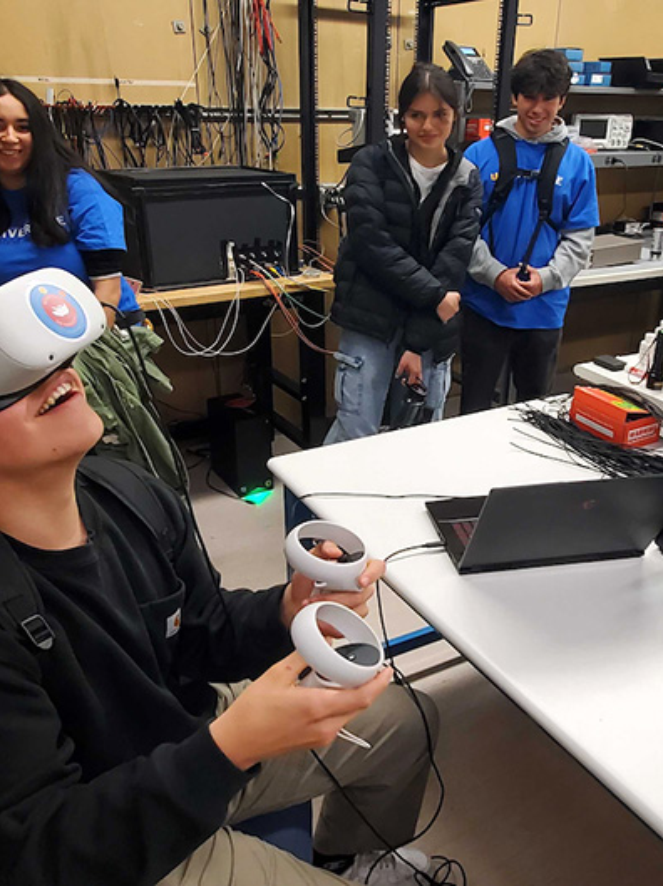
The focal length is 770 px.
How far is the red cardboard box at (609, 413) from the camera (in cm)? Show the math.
Opposite edges: (570, 400), (659, 440)
True size ≈ 22.3 cm
Size in pixels = sqrt((659 - 570)^2 + (440 - 400)^2) = 98 px
Distance = focal length * true size / size in pixels = 770 * 22.3 / 98 = 175.2 cm
